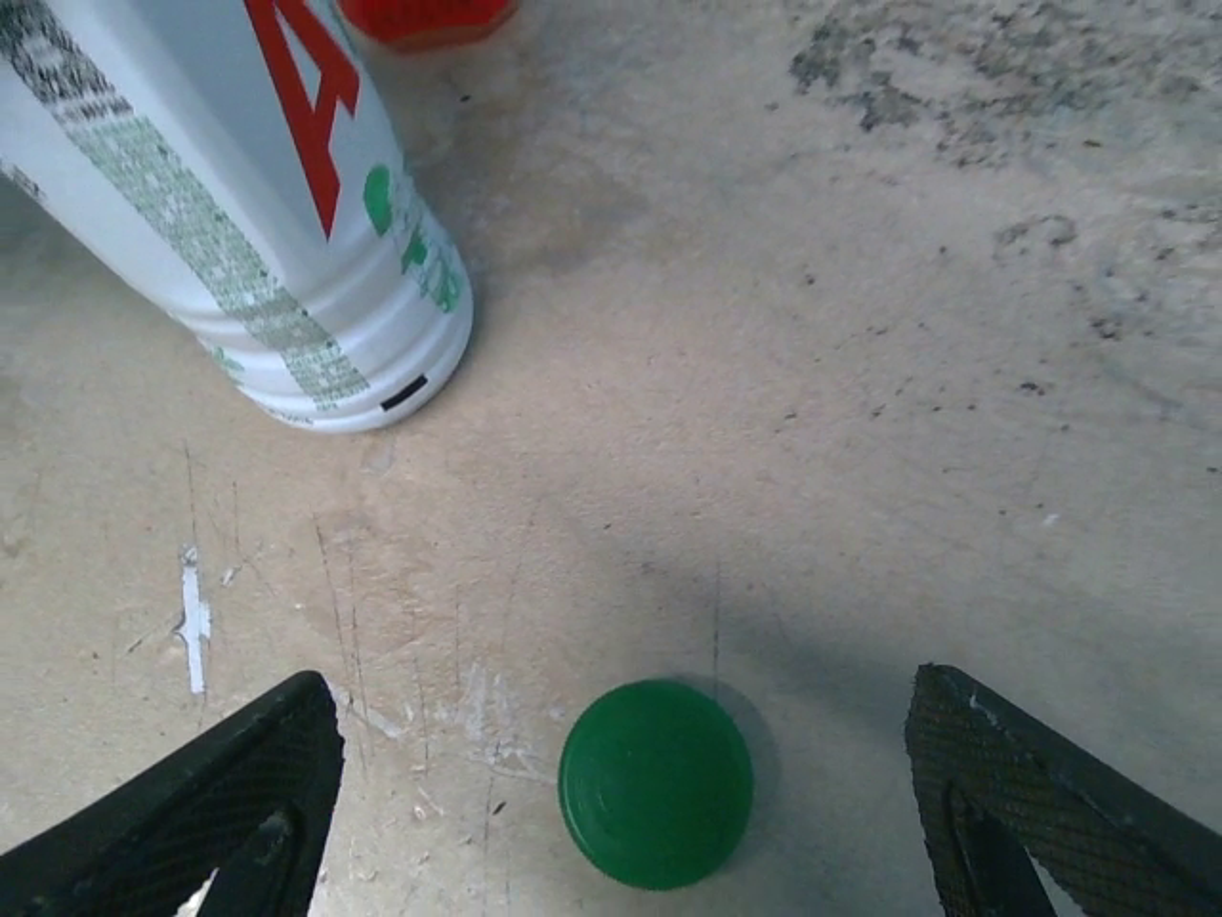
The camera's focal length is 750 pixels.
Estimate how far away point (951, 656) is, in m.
0.162
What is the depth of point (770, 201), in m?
0.215
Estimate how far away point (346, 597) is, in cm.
18.4
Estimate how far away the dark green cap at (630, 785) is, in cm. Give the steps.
Real span ≈ 4.0 cm
Endpoints: (558, 785), (755, 785)
Apparent span = 755 − 558 = 197 px
Depth = focal length × real span ÷ apparent span = 750 × 4.0 ÷ 197 = 15.2 cm
